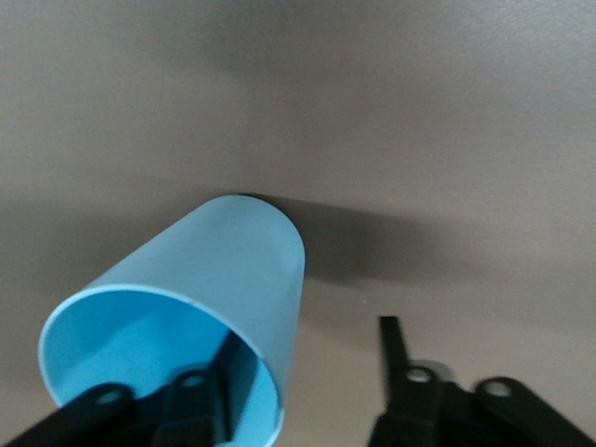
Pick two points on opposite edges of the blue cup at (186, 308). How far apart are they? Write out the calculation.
Physical size ≈ 6.7 cm
Edge pixels: (89, 285), (295, 334)
Size in the image = √((295 - 89)² + (334 - 285)²) = 212 px
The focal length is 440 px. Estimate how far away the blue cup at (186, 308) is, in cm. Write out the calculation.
Distance = focal length · physical size / size in the image = 440 · 6.7 / 212 = 13.9 cm
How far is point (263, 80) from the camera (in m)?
0.181
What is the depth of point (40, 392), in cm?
27.7
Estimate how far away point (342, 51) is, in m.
0.172
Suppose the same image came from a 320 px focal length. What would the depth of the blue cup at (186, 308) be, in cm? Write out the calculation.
Distance = focal length · physical size / size in the image = 320 · 6.7 / 212 = 10.1 cm
